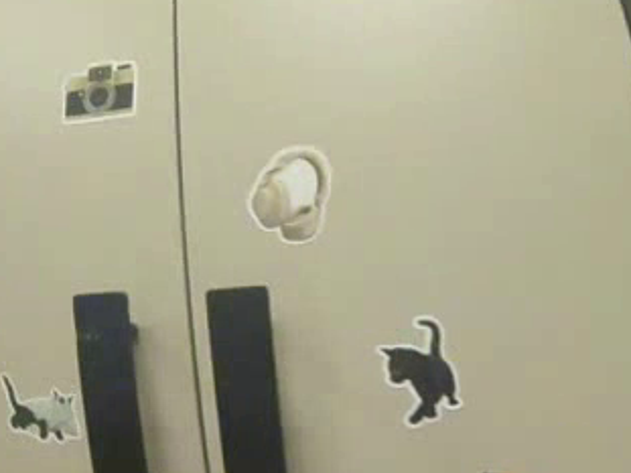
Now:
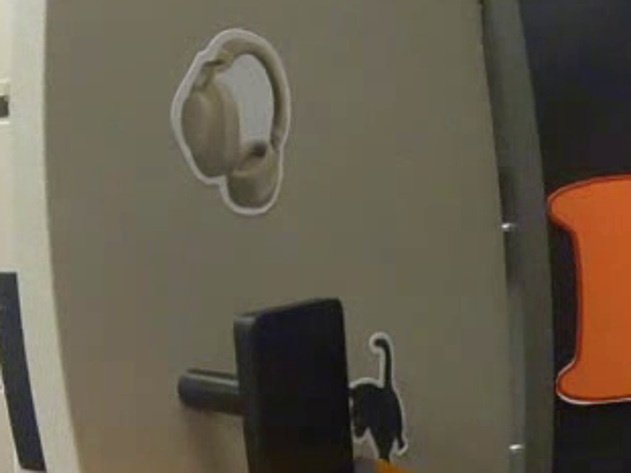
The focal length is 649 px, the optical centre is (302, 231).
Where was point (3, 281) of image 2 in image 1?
[95, 304]
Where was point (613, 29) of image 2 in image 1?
hidden
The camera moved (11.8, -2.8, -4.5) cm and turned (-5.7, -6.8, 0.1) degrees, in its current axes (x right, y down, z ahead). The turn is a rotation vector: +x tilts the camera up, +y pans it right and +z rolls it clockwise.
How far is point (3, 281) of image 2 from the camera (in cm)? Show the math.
Same point in image 1: (95, 304)
Lens distortion: too large to triangulate
Depth by eye ≈ 38.2 cm
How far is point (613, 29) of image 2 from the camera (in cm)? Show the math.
Same point in image 1: hidden, so can't triangulate
Depth by eye ≈ 76.8 cm
